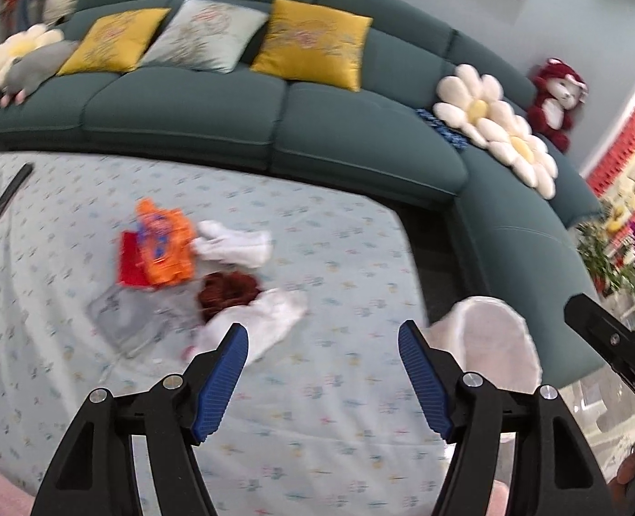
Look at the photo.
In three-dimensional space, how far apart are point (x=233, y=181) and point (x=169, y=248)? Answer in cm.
Somewhere around 18.6 cm.

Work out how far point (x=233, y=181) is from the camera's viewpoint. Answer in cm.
Somewhere near 46.2 cm.

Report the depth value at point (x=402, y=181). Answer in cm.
Somewhere near 88.8 cm.

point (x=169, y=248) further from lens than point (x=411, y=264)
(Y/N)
N.

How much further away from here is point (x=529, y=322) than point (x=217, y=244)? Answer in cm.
Point (x=529, y=322) is 21.8 cm farther back.

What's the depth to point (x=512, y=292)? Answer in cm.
About 63.0 cm from the camera.

